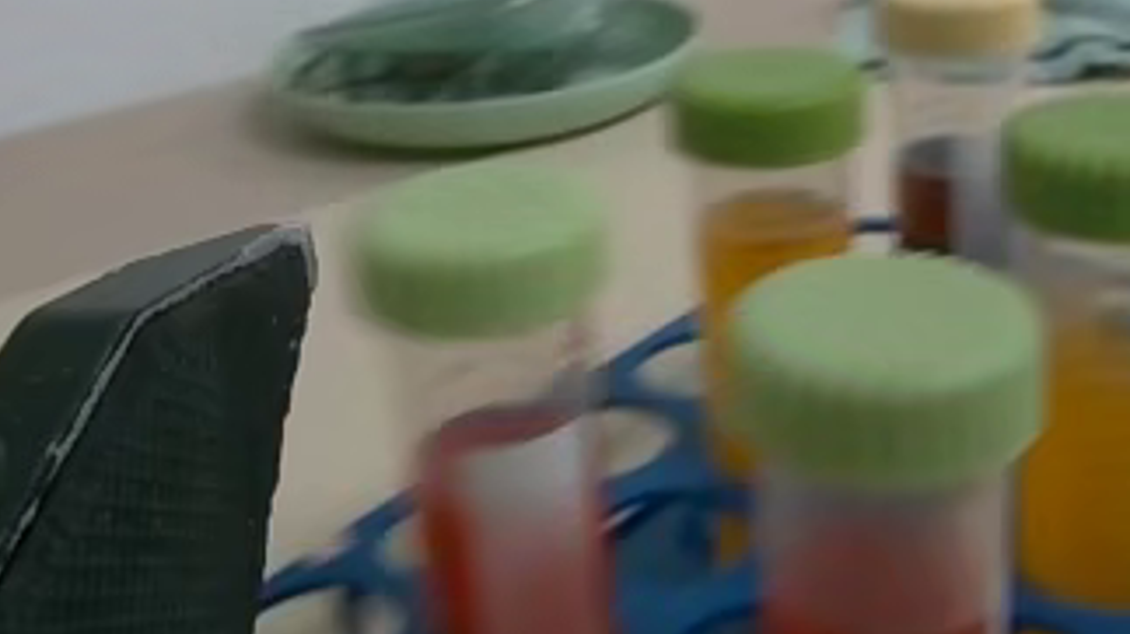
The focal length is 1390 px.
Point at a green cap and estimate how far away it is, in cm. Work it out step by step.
Position in the image: (886, 373)
Opposite edges: (736, 371), (1037, 371)
Span in pixels = 1037 - 736 = 301 px
Real span ≈ 3.1 cm
Distance = focal length · real span / span in pixels = 1390 · 3.1 / 301 = 14.3 cm
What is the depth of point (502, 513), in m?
0.184
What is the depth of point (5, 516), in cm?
6.2
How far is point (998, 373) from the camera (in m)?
0.139
